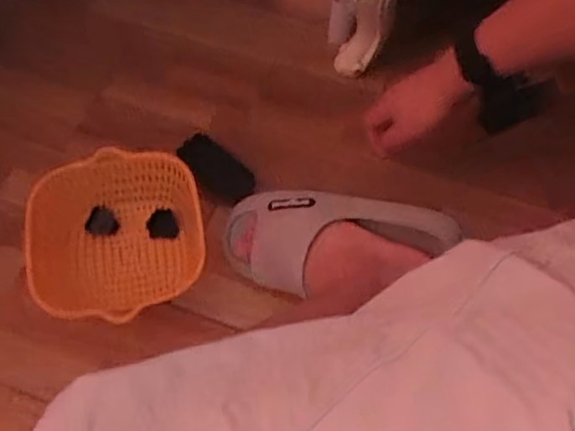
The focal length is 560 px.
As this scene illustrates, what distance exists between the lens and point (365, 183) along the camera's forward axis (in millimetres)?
732

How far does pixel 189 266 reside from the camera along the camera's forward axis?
68.6cm

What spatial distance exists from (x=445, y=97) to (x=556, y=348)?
12.41 inches

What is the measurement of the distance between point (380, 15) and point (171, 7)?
0.364 m

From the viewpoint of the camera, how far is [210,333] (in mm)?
669

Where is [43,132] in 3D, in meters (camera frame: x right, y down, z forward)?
(-0.343, -0.117, 0.792)

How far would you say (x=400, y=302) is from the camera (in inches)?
14.66

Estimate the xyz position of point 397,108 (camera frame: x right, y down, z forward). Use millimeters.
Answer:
(111, -107, 567)

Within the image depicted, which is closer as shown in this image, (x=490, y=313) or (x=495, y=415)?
(x=495, y=415)

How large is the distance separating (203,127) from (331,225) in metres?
0.261

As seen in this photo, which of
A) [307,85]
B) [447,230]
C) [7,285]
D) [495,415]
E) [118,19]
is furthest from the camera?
[118,19]

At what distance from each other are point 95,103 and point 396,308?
0.568m

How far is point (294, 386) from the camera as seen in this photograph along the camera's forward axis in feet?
0.984

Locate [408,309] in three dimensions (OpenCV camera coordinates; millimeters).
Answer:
(76, 59, 355)

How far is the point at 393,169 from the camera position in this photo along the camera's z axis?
735 mm

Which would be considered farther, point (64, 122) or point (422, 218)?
point (64, 122)

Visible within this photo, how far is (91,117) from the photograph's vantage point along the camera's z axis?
2.552ft

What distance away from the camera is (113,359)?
25.72 inches

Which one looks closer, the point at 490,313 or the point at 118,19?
the point at 490,313

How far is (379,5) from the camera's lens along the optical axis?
26.27 inches

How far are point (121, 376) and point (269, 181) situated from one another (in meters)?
0.462

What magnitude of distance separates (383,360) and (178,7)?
2.443 ft

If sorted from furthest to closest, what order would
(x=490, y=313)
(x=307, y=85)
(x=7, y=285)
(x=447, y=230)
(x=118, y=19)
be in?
(x=118, y=19) → (x=307, y=85) → (x=7, y=285) → (x=447, y=230) → (x=490, y=313)
